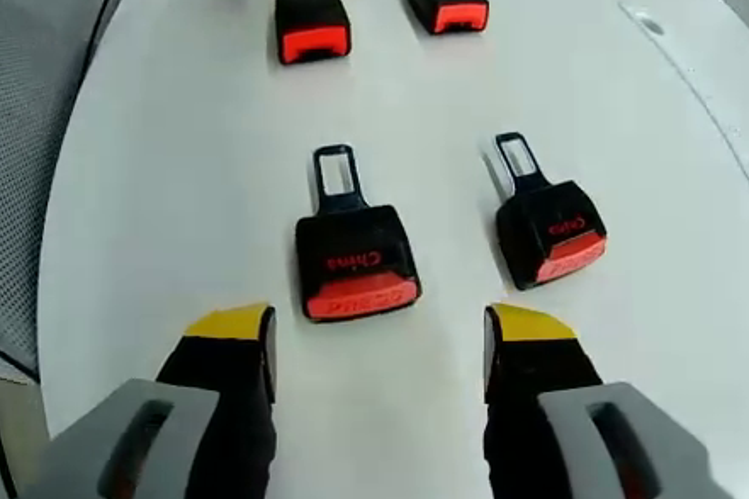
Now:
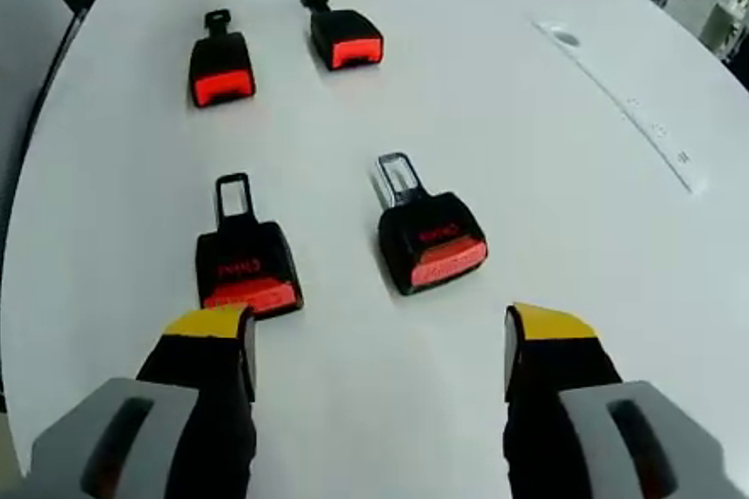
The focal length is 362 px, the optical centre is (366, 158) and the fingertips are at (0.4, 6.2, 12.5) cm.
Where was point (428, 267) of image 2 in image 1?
[555, 262]
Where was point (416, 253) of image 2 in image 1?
[546, 248]
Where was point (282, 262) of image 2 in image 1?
[404, 255]
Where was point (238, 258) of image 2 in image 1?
[353, 250]
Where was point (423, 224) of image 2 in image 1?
[552, 217]
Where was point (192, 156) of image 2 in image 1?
[280, 121]
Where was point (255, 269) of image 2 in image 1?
[373, 262]
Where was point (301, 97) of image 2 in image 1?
[400, 61]
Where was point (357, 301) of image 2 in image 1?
[469, 293]
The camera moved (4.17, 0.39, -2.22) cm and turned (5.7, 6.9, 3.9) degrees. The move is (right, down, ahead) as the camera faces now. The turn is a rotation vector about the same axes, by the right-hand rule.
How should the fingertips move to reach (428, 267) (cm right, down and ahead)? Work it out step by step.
In image 1: (555, 262)
Lens distortion: too large to triangulate
Depth: about 17.2 cm
Right of the camera: about 3.1 cm
Down from the camera: about 5.4 cm
From the fingertips = (right, down, depth) - fingertips = (3.1, 5.4, 17.2) - (0.4, 6.2, 12.5) = (2.7, -0.8, 4.7) cm
Between the fingers? no
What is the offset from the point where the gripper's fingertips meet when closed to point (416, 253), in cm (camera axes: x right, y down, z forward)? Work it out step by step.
In image 1: (546, 248)
Lens distortion: too large to triangulate
Depth: about 17.4 cm
Right of the camera: about 2.5 cm
Down from the camera: about 4.7 cm
From the fingertips = (right, down, depth) - fingertips = (2.5, 4.7, 17.4) - (0.4, 6.2, 12.5) = (2.1, -1.5, 4.9) cm
Between the fingers? no
